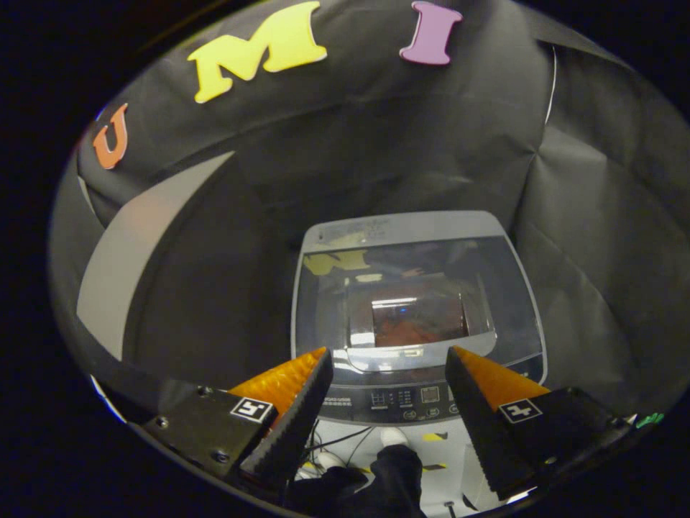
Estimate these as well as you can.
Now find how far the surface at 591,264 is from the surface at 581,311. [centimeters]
14.8 cm

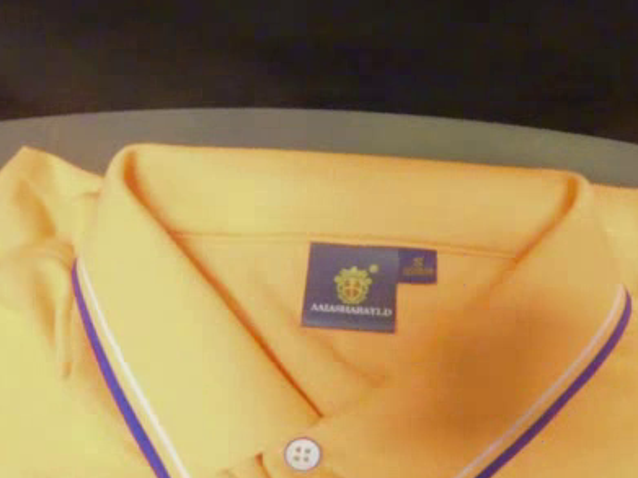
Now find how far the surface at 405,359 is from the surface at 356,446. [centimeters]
3.4 cm

